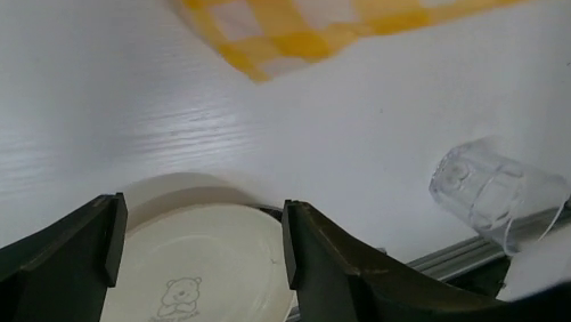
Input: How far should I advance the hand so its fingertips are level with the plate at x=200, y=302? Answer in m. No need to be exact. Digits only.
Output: 0.06
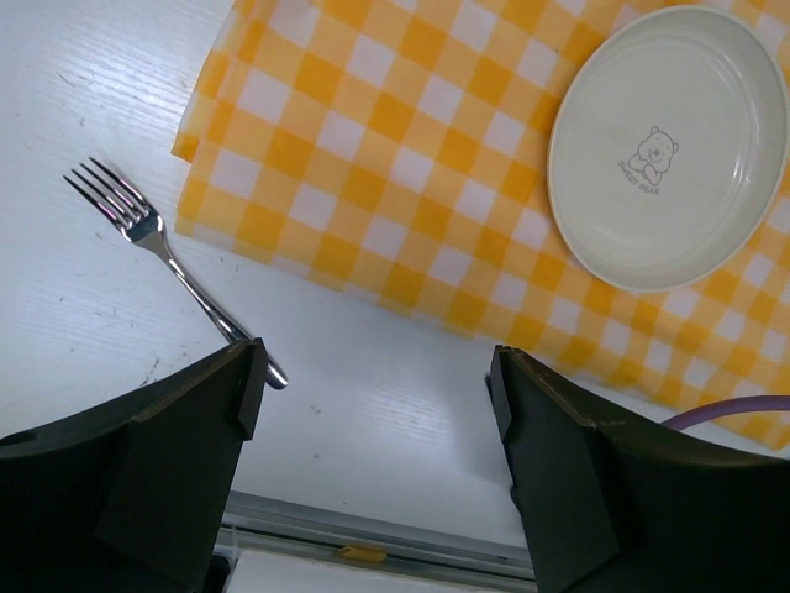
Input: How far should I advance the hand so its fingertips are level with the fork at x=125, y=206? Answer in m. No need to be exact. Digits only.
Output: 0.16
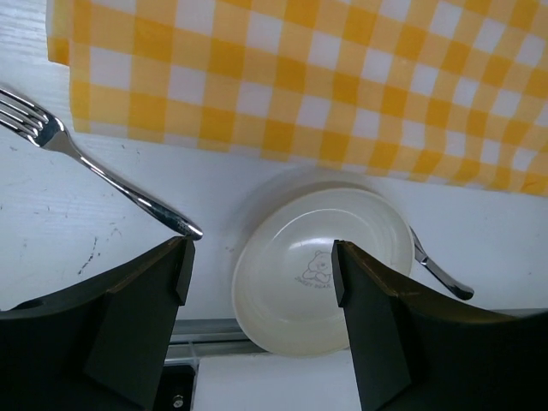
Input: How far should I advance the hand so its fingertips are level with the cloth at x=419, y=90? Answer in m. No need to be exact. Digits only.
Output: 0.20
